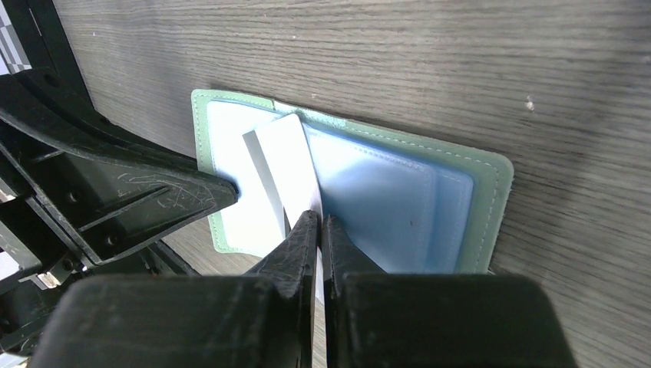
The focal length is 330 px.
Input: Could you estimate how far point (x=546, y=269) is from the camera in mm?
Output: 98 millimeters
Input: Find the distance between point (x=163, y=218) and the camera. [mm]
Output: 187 millimeters
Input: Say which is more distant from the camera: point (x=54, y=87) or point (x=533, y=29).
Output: point (x=54, y=87)
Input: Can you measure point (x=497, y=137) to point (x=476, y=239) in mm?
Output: 34 millimeters
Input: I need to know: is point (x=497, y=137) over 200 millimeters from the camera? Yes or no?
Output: no
